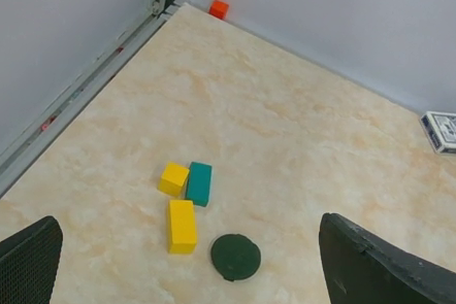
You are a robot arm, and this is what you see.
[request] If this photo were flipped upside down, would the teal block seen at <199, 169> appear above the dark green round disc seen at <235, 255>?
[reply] no
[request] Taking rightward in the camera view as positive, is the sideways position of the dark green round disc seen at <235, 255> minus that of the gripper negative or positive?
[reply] positive
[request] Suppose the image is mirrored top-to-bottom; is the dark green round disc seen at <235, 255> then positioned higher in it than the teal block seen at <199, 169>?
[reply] yes
